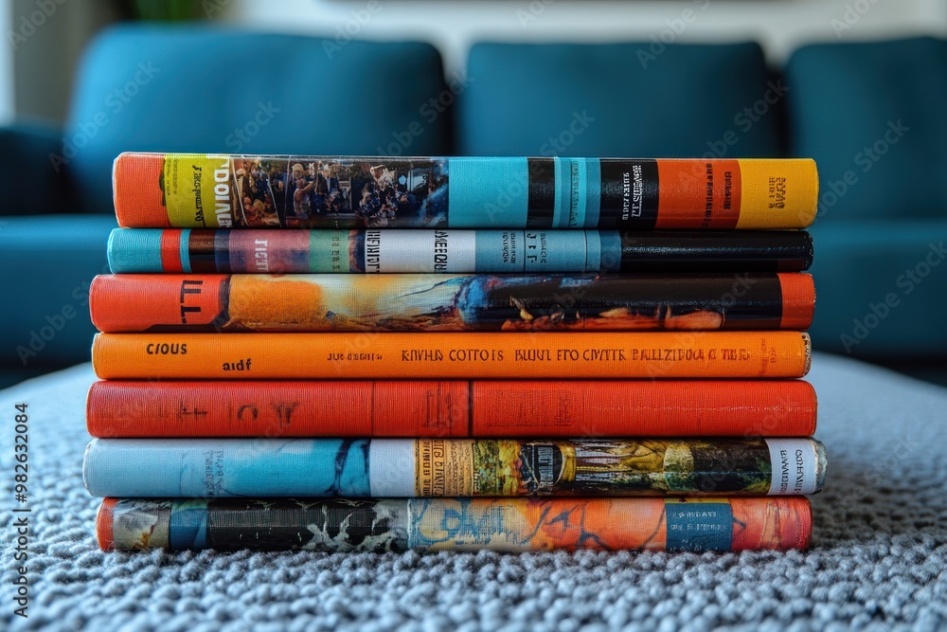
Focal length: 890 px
How far away does the book at (452,466) sit from the point where this was shot? That's 33.5 cm.
dist the stack of books at (453,352) to the book at (452,466)? Around 4.3 cm.
What's the straight distance from the spot at (163,543) over to the orange book spine at (455,408)? approx 12.1 cm
Report the depth value at the stack of books. Around 33.7 cm.
depth from camera for the orange book spine at (455,408) It's about 33.6 cm away.
what is distance of the spot at (163,543) to the camera The spot at (163,543) sits about 33.5 cm away.
what is distance between the spot at (495,327) and the spot at (546,399) Best guess: 3.4 cm.
